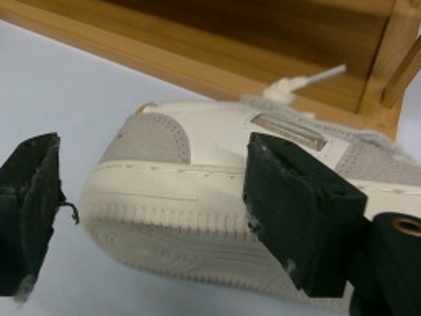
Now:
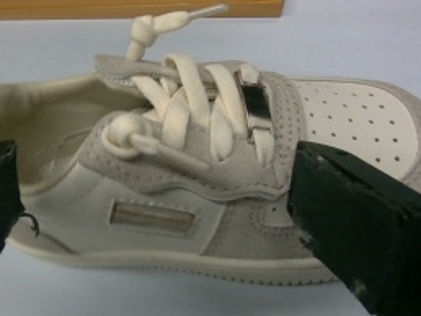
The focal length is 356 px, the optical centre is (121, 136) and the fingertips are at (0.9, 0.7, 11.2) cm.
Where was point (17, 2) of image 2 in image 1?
[89, 33]
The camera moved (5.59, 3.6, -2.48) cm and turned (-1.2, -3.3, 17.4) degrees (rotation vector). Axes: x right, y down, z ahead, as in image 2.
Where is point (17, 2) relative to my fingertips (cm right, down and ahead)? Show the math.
In image 1: (89, 33)
Lens distortion: small
Corrected for the turn = (89, 33) rotated by (1.2, 3.3, -17.4) degrees = (79, 37)
Parallax in x = 79 - 17 = 62 px
Pixels from centre = 79 - 121 = -42 px
Depth = (focal length * move right - pixels from centre * move ahead) / parallax = (356 * 5.59 - (-42) * (-2.48)) / 62 = (1990.04 - 104.16) / 62 = 1885.88 / 62 = 30.4 cm
Right of the camera = (x - centre x) * depth / focal length = (17 - 121) * 30.4 / 356 = -8.9 cm
Down from the camera = (y - centre y) * depth / focal length = (2 - 136) * 30.4 / 356 = -11.4 cm
Offset = (right, down, depth) - fingertips = (-8.9, -11.4, 30.4) - (0.9, 0.7, 11.2) = (-9.8, -12.1, 19.2) cm
Is that point where the fingertips would close? no
